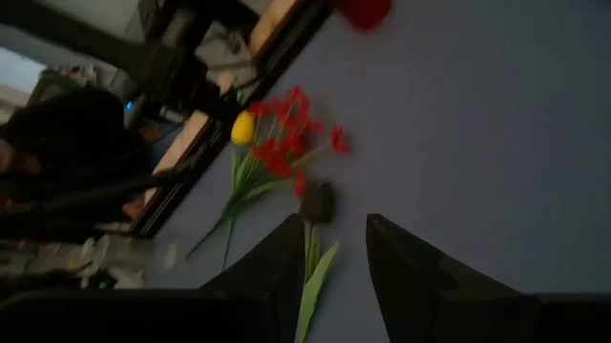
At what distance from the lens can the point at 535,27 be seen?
0.239 metres

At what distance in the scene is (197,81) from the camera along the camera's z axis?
450 mm

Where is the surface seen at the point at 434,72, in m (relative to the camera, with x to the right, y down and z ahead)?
(0.118, -0.094, 0.289)

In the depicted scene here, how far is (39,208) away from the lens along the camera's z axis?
496mm

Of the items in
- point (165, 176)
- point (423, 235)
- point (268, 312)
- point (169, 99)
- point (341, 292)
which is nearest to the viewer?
point (268, 312)

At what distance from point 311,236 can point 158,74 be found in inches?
11.99

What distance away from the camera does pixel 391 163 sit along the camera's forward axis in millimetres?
293

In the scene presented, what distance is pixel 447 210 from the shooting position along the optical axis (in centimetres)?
24.5

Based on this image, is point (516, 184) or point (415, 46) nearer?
point (516, 184)

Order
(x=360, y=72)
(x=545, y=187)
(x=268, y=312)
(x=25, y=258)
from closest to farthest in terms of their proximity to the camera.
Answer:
(x=268, y=312) → (x=545, y=187) → (x=360, y=72) → (x=25, y=258)

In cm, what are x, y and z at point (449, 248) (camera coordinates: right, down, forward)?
(10.7, 5.7, 23.6)

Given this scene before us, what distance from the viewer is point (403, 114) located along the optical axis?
0.984 ft

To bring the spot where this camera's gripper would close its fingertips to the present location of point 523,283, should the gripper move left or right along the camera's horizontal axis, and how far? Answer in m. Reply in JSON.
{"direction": "right", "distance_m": 0.128}

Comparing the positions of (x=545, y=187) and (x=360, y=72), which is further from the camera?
(x=360, y=72)

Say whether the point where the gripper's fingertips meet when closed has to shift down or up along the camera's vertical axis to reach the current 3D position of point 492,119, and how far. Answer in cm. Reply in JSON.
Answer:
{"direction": "up", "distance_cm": 6.1}

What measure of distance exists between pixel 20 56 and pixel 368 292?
211.05 inches

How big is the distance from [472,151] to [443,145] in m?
0.024

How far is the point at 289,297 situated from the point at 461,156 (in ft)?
0.724

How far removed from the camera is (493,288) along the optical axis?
0.197ft

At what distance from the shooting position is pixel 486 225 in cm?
22.3

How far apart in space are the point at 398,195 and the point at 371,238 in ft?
0.621

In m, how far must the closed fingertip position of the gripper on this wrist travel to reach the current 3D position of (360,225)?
0.195

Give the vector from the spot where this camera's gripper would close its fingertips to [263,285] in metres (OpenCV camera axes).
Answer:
(-0.019, 0.003, -0.049)

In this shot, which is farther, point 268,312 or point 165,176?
point 165,176

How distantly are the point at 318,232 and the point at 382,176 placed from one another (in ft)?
0.295

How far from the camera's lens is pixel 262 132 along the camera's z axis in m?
0.457

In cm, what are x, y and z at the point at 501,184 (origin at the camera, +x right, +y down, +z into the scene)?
(14.0, 0.8, 22.4)
